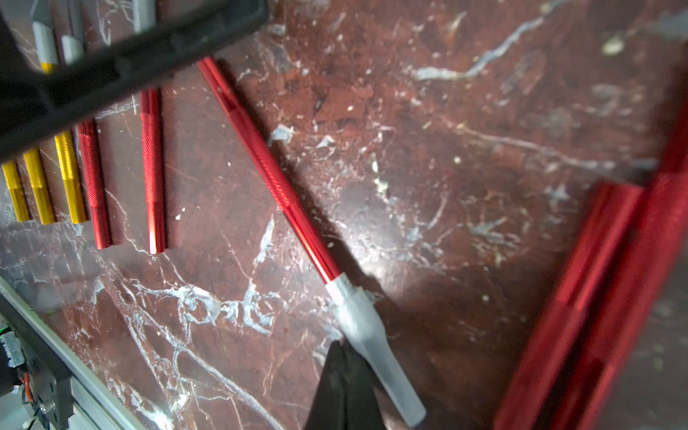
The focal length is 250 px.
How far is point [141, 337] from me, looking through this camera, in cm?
17.2
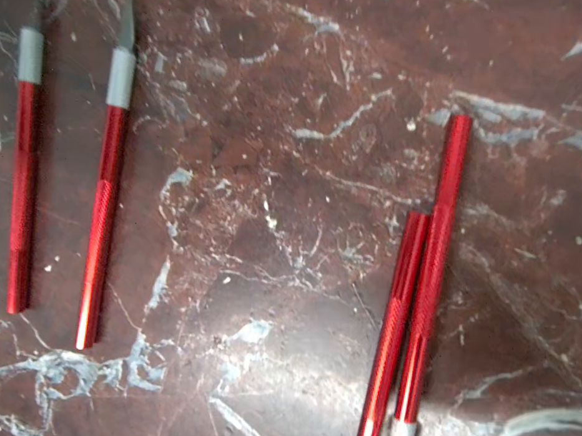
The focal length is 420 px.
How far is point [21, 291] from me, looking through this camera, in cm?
20.1
